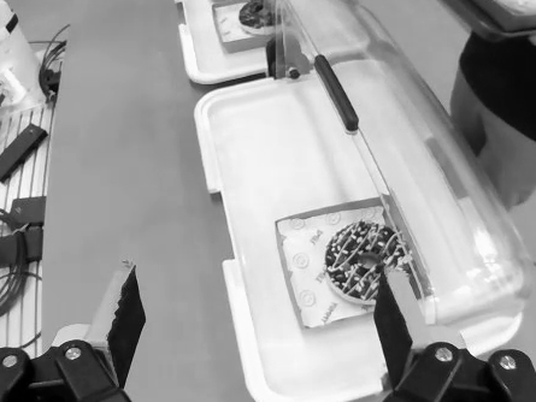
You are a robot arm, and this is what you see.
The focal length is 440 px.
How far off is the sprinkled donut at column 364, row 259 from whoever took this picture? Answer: approx. 17.8 inches
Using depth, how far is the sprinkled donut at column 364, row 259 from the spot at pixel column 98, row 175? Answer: approx. 15.3 inches
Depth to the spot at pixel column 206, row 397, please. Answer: approx. 16.7 inches
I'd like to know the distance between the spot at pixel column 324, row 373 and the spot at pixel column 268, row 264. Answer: approx. 5.5 inches
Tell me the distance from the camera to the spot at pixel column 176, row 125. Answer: approx. 25.2 inches
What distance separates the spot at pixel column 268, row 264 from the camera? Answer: approx. 19.5 inches
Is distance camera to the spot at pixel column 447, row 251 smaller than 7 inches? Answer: no
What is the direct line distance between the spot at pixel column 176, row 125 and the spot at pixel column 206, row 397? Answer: approx. 15.4 inches
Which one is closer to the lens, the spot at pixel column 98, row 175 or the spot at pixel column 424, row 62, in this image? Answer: the spot at pixel column 98, row 175
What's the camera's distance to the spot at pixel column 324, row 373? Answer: approx. 16.4 inches
